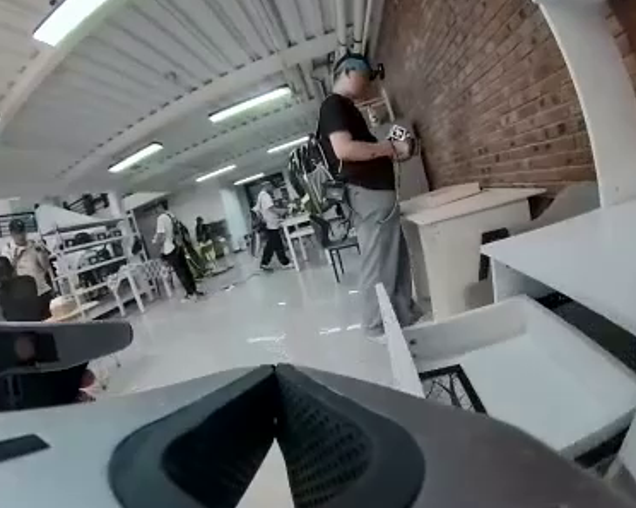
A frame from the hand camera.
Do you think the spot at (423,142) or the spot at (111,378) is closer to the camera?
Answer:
spot at (111,378)
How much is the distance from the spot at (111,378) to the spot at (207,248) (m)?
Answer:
2.74
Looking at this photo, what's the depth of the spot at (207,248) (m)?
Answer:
4.15
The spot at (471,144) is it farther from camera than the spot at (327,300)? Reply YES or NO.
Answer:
NO
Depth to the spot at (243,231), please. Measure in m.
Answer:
4.37
